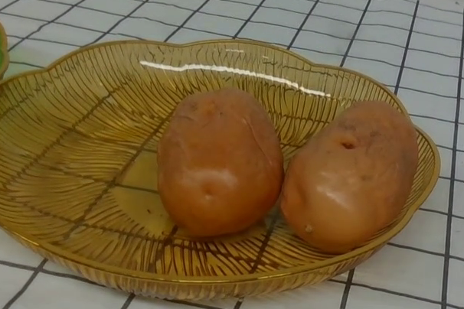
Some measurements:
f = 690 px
Edge to edge, how wide is the potato at pixel (220,155)? No need to be exact. Write numbers in words. six centimetres
dist the amber plate at pixel (66,121) to the potato at pixel (220,155)? No need to be exact. Write numbers in words. fifteen centimetres
Which is more close to camera, the potato at pixel (220,155) or the amber plate at pixel (66,121)? the potato
